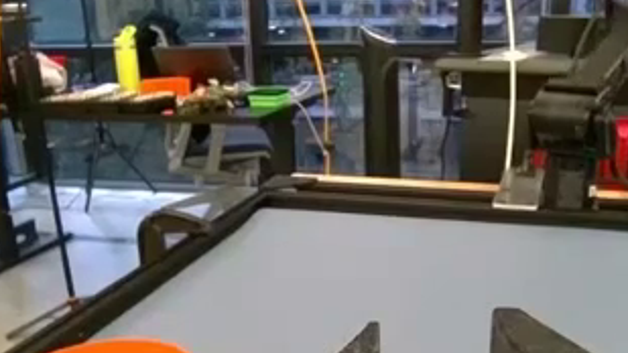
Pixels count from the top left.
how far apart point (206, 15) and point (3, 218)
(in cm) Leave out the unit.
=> 157.5
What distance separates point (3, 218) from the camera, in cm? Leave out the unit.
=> 314.7
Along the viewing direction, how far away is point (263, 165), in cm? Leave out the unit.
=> 336.2
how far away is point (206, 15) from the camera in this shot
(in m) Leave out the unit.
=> 3.889
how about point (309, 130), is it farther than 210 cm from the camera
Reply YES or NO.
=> YES
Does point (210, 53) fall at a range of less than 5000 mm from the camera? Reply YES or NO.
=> YES
